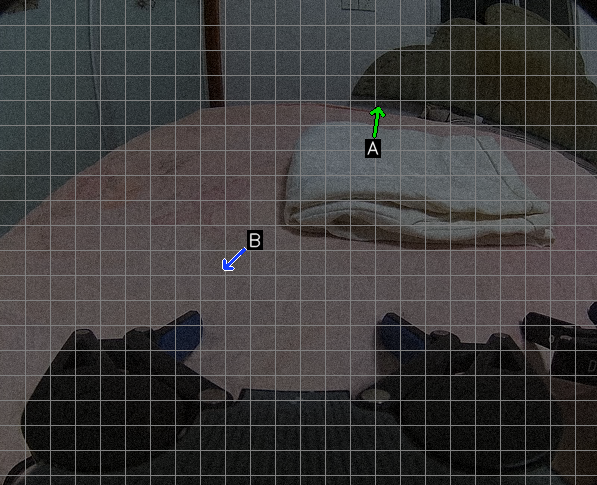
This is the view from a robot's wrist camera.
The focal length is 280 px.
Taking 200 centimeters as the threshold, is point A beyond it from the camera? nope
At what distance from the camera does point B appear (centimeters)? Depth: 19.5 centimeters.
